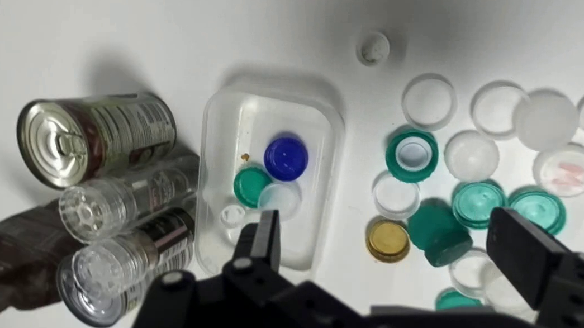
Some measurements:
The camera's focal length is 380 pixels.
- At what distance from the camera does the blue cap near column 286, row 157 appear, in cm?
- Approximately 34.8 centimeters.
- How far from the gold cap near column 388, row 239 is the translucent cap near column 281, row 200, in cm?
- Approximately 10.7 centimeters.
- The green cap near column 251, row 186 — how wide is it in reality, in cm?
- Approximately 2.8 centimeters.
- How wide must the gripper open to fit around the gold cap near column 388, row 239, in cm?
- Approximately 4.0 centimeters.
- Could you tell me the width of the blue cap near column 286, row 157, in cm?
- Approximately 4.3 centimeters.
